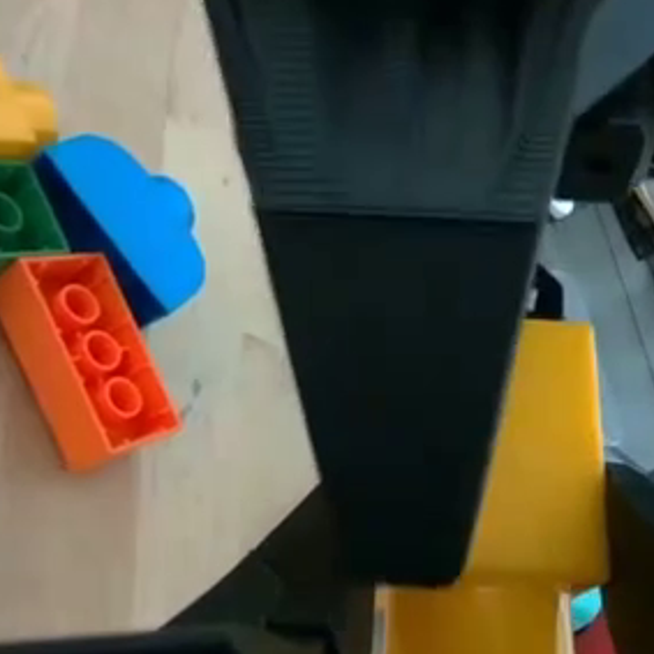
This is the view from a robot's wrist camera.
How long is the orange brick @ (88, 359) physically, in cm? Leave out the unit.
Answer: 6.3
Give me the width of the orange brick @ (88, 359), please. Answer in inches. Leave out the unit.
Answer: 1.4
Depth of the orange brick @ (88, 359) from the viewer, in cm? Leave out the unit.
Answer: 22.2
